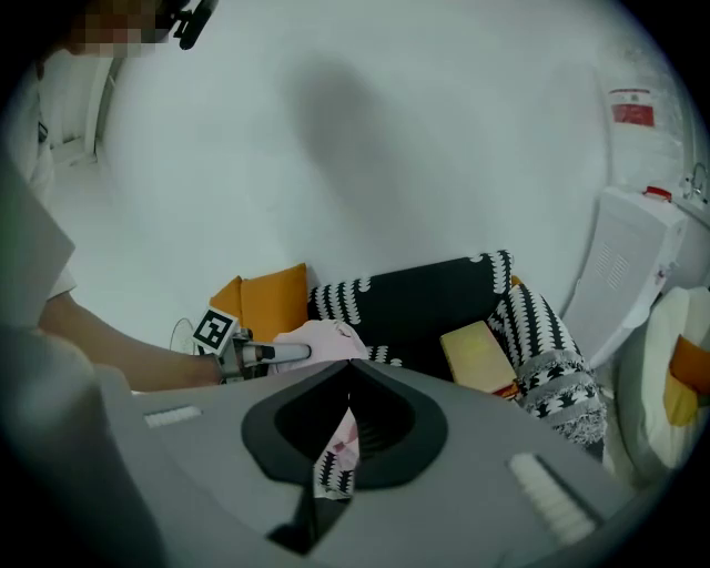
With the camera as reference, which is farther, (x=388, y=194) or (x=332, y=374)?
(x=388, y=194)

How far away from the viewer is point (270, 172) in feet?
1.642

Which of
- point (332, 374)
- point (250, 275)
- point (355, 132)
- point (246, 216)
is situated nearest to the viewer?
point (332, 374)

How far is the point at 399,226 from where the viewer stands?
54.3 centimetres

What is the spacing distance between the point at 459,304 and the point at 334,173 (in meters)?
0.644

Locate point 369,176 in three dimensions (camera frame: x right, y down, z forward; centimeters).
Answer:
(5.7, -32.0, 47.0)

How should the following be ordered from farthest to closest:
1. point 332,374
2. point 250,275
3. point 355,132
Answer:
1. point 250,275
2. point 355,132
3. point 332,374

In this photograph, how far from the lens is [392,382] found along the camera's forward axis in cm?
7.5

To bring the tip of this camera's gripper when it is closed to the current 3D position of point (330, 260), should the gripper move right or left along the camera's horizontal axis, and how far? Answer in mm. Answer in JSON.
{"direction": "left", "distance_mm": 79}

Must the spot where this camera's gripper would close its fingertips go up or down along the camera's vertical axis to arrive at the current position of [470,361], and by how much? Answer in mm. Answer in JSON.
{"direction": "down", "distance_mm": 218}

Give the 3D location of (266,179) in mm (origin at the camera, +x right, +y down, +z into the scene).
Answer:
(-307, -366, 516)

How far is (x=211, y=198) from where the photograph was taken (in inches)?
22.93

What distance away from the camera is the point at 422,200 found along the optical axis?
479 millimetres

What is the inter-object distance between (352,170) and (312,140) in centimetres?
16.1

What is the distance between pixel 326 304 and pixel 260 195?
1.732ft

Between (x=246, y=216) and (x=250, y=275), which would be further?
(x=250, y=275)

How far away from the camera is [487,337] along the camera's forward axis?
1.576 ft

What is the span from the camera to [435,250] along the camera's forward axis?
1.843 ft

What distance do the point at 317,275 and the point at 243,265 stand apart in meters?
0.399

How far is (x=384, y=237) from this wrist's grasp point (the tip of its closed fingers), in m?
0.525

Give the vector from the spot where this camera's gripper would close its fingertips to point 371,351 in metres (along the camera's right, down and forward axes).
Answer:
(0.090, 0.250, 0.571)

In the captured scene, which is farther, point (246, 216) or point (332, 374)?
point (246, 216)

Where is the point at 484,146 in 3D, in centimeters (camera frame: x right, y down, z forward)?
(39.3, -39.5, 33.9)

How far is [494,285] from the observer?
1.708 feet

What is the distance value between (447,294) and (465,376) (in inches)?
11.57

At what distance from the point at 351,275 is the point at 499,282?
1.928 feet

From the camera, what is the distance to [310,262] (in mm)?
678
